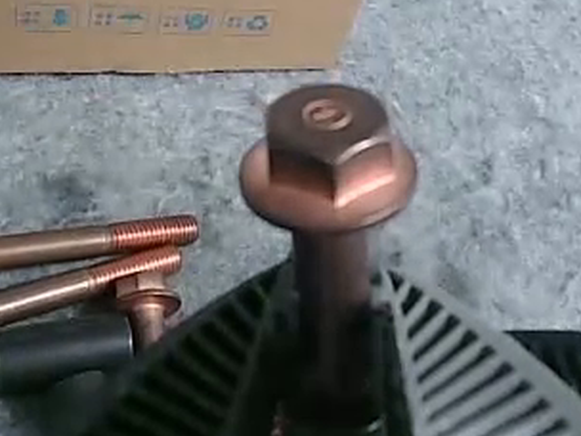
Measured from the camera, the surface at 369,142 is 10cm away.
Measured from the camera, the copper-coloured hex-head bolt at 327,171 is 10cm away.
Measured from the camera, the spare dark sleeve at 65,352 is 23cm away.
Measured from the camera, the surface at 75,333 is 23cm away.
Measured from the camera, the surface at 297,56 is 31cm away.
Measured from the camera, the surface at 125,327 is 23cm away.
